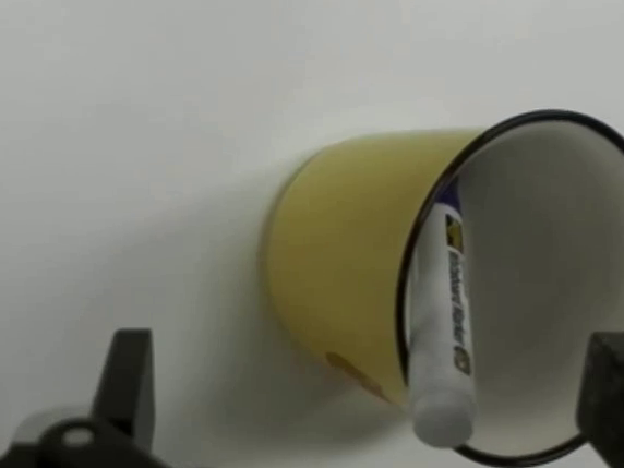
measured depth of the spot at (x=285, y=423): 28.4 centimetres
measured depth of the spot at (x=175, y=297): 25.7 centimetres
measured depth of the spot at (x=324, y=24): 27.4 centimetres
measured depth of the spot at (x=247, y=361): 27.4 centimetres
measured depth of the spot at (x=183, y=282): 25.9 centimetres
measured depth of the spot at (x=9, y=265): 23.0 centimetres
